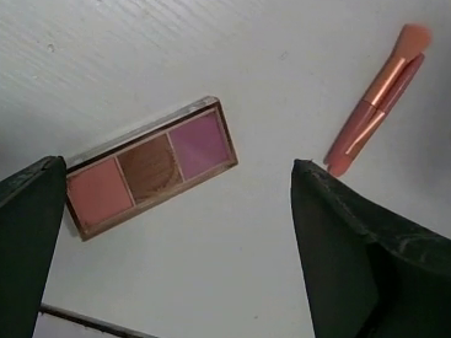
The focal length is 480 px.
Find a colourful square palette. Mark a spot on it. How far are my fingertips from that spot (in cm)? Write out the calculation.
Where the fingertips would meet: at (176, 168), depth ≈ 14.9 cm
Colourful square palette: at (133, 173), depth ≈ 27.7 cm
Forward = object depth - fingertip depth = 27.7 - 14.9 = 12.8 cm
Right of the fingertips ≈ -2.9 cm
Down from the fingertips ≈ 1.7 cm
Straight-line distance = sqrt(forward^2 + right^2 + down^2) = sqrt(12.8^2 + (-2.9)^2 + 1.7^2) = 13.2 cm
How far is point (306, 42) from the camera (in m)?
0.31
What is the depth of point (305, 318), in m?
0.37
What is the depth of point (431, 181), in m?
0.39
